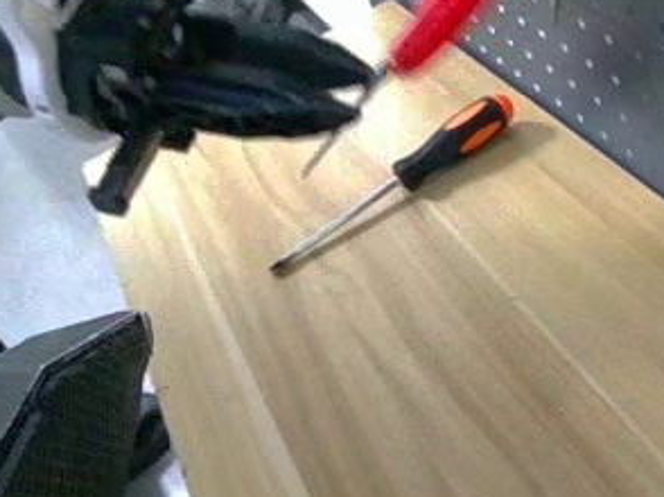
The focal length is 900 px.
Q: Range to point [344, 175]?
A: roughly 58.5 cm
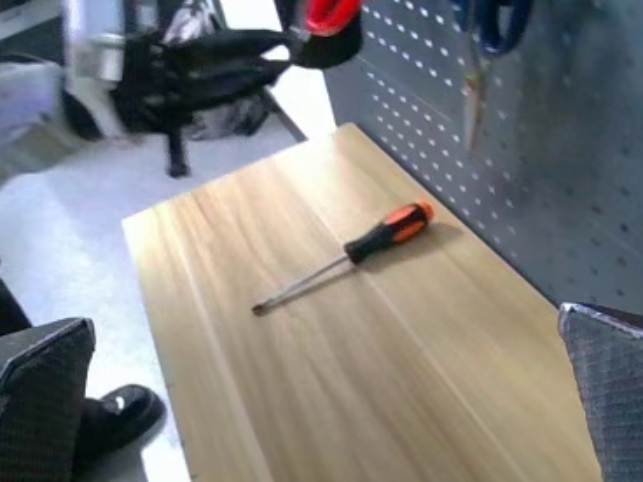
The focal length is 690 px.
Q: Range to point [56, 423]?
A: roughly 8.2 cm
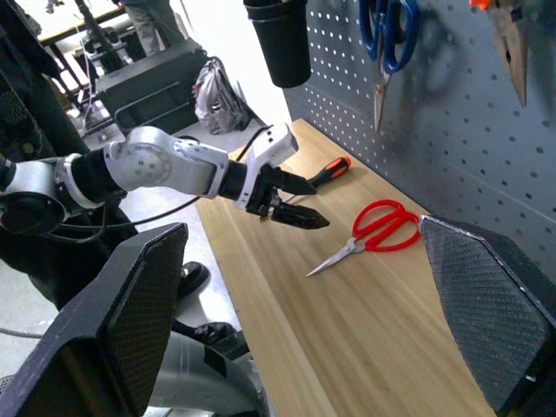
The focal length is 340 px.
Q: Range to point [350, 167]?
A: roughly 58.5 cm
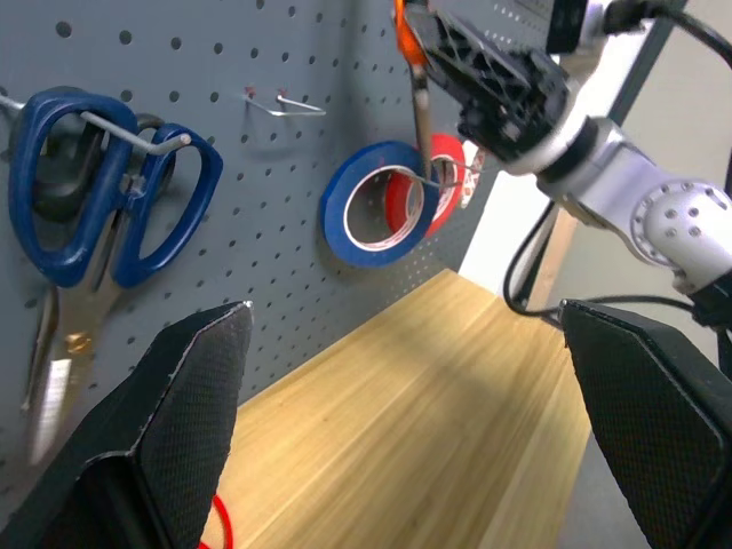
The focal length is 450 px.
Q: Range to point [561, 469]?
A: roughly 43.6 cm
